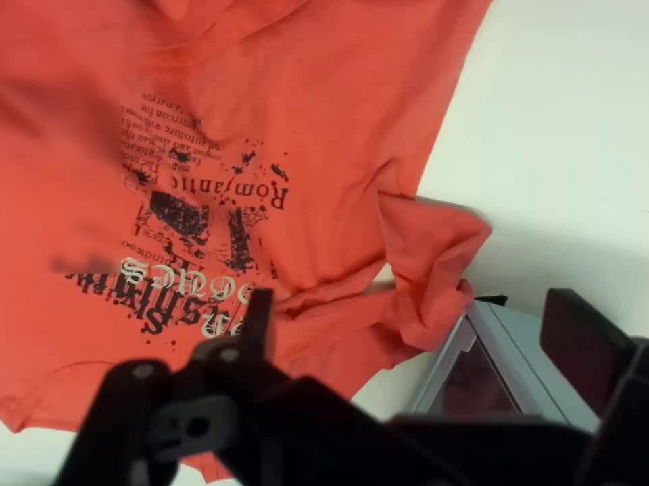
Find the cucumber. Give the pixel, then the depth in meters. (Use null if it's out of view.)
null

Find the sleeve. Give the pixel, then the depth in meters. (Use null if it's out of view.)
(428, 270), 0.42 m

